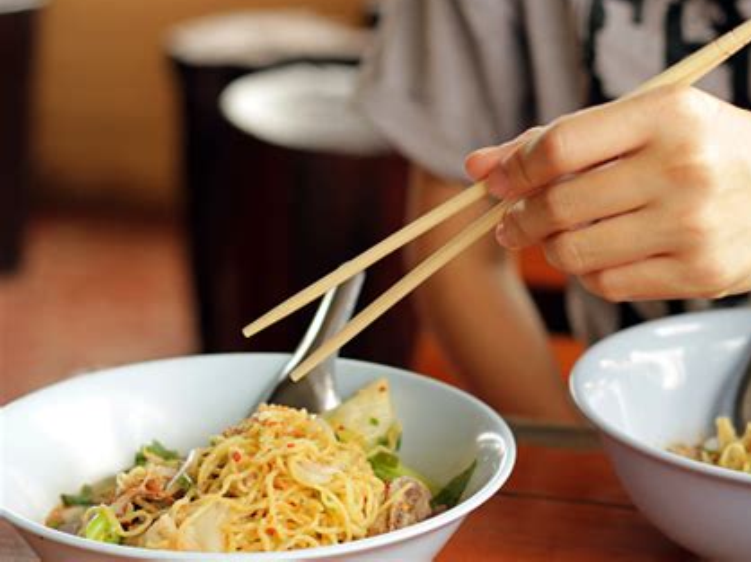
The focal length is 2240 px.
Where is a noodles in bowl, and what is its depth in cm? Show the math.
Pixel: (265, 485)
Edges: (45, 521), (473, 464)
Size in pixels = sqrt((473 - 45)^2 + (521 - 464)^2) = 432 px
True size ≈ 14.8 cm
Distance from the camera = focal length * true size / size in pixels = 2240 * 14.8 / 432 = 76.7 cm
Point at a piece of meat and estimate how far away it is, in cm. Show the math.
Pixel: (403, 505)
Edges: (376, 534), (423, 483)
Size in pixels = sqrt((423 - 376)^2 + (534 - 483)^2) = 69 px
True size ≈ 2.4 cm
Distance from the camera = focal length * true size / size in pixels = 2240 * 2.4 / 69 = 77.9 cm
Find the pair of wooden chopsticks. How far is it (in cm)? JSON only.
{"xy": [491, 216], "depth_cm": 78.6}
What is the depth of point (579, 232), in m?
0.766
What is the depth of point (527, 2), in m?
1.100
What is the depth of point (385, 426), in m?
0.839
